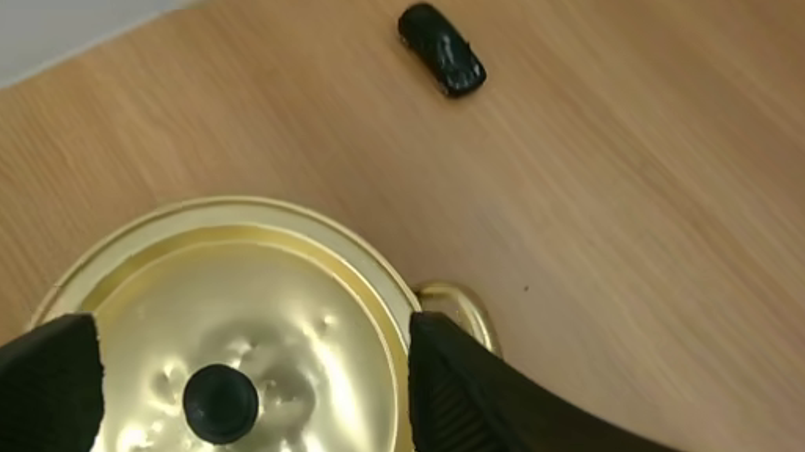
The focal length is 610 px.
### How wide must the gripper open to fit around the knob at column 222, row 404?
To grasp the knob at column 222, row 404, the gripper must open about 3 cm.

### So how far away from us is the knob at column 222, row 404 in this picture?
In this image, the depth of the knob at column 222, row 404 is roughly 21 cm.

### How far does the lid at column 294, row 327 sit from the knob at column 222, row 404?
The knob at column 222, row 404 and the lid at column 294, row 327 are 5 cm apart.

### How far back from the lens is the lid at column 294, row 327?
Looking through the camera, the lid at column 294, row 327 is about 24 cm away.

